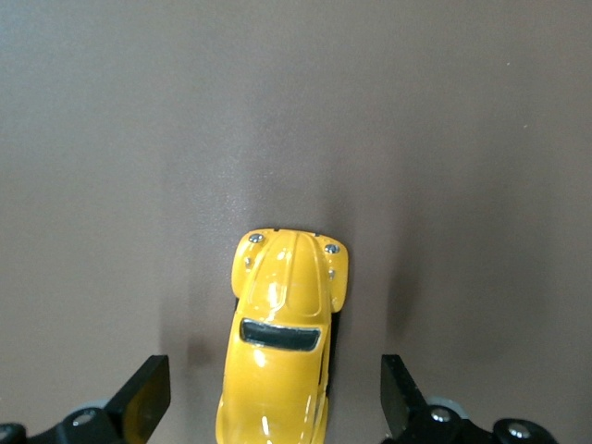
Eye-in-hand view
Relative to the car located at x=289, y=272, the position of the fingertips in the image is lower.
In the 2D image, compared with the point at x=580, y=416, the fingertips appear higher.
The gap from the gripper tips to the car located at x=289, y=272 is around 56 millimeters.
